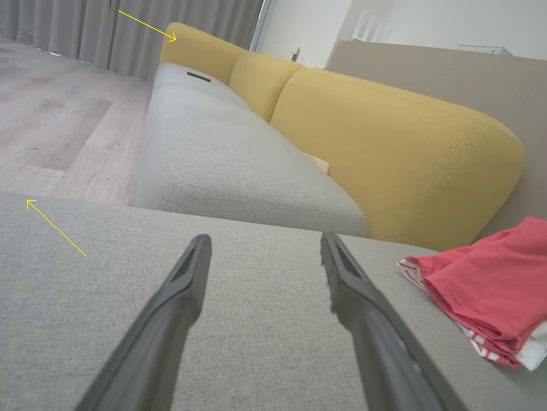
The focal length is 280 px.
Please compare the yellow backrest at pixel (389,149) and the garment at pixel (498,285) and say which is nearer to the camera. The garment
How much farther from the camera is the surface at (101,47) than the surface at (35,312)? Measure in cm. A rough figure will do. 270 cm
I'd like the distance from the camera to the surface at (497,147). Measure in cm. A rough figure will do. 67 cm
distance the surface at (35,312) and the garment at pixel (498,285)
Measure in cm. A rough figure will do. 48 cm
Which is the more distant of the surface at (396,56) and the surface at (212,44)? The surface at (212,44)
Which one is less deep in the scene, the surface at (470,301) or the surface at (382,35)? The surface at (470,301)
